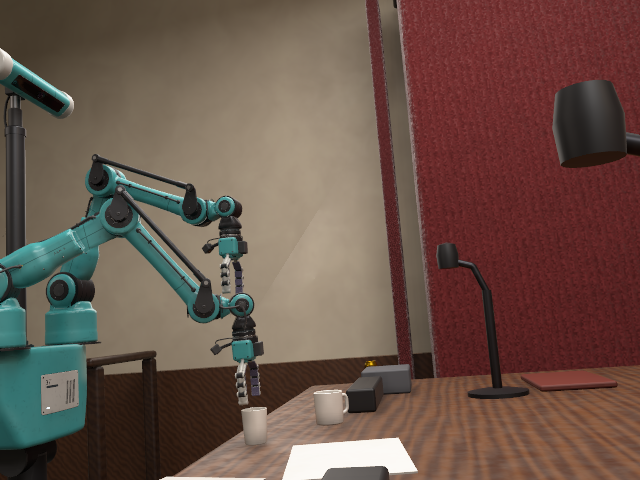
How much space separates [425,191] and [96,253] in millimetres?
2034

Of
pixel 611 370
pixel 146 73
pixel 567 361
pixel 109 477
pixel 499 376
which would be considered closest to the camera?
pixel 499 376

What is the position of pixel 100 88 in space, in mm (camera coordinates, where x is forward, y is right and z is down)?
(4798, -1715, -1184)

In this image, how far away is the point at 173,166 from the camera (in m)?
4.620

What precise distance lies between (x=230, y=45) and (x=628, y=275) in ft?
10.453

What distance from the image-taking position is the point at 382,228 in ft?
14.152

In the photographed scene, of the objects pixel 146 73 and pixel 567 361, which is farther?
pixel 146 73

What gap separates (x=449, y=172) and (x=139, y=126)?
2508 millimetres

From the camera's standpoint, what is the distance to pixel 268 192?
4.478 metres

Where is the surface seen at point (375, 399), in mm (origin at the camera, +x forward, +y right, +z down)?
(2068, 187, 537)

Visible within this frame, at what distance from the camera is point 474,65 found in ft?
11.450

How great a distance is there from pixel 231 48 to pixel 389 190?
1.901 m

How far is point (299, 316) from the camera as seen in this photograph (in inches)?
170.44

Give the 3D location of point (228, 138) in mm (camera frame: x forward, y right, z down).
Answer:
(4578, -682, -757)

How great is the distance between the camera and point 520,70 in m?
3.445

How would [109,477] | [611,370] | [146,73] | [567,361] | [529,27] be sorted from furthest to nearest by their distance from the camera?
1. [146,73]
2. [109,477]
3. [529,27]
4. [567,361]
5. [611,370]

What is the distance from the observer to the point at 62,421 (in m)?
1.668

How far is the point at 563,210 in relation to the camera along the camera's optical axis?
331.5 centimetres

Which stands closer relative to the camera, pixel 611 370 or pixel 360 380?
pixel 360 380

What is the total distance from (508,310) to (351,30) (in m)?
2.415

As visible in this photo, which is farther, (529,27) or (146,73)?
(146,73)

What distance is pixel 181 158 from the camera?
461.8 cm

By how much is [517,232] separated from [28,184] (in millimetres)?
3672
